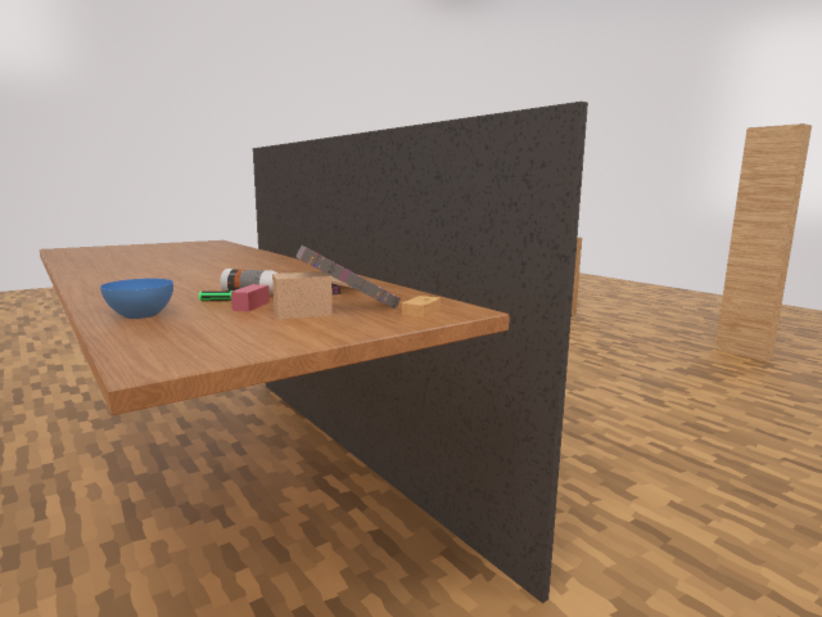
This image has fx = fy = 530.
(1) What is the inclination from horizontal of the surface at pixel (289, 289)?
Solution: 90°
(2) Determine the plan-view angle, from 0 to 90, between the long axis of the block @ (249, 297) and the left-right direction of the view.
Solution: 78°
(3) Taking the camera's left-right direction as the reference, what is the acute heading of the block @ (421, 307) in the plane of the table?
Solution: 63°
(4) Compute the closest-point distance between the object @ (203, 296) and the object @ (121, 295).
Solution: 2.8 in
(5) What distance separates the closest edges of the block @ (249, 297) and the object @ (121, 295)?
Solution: 3.6 in
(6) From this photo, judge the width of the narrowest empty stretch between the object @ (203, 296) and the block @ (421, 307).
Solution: 11.7 in
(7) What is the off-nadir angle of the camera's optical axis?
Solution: 77°
